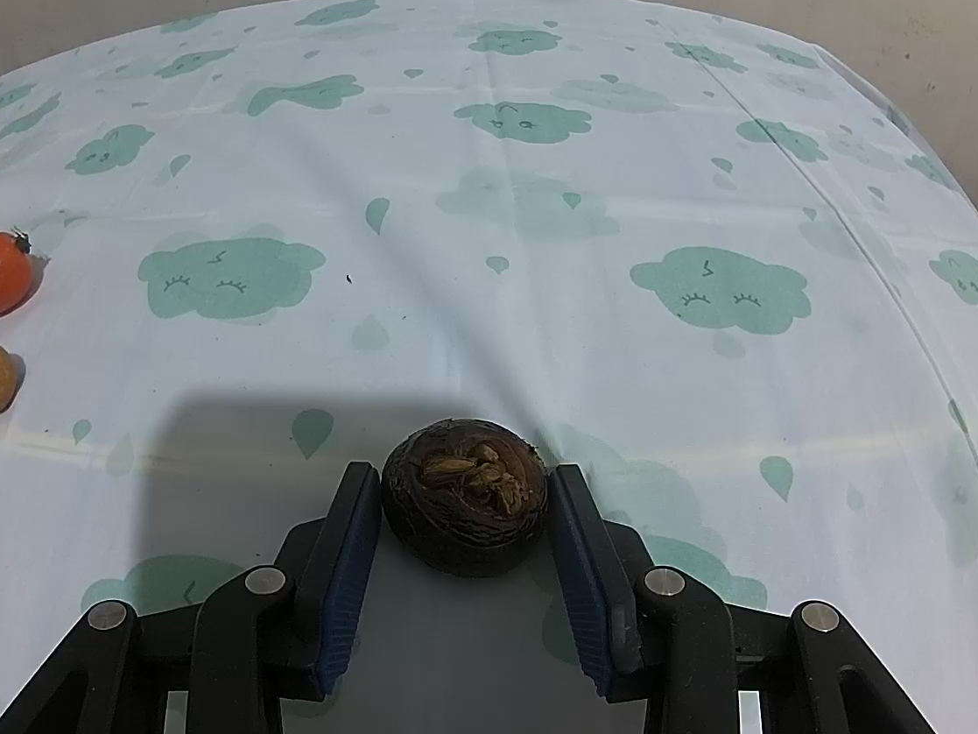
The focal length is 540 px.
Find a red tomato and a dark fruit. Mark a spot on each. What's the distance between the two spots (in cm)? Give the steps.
Red tomato: at (0, 265), depth ≈ 15.5 cm
Dark fruit: at (462, 487), depth ≈ 10.8 cm
Difference across the image ≈ 19.1 cm
Depth difference = 15.5 − 10.8 = 4.7 cm
Straight-line distance = √(difference across the image² + depth difference²) = √(19.1² + 4.7²) = 19.7 cm
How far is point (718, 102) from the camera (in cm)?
27.9
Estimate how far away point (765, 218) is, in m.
0.204
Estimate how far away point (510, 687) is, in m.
0.098
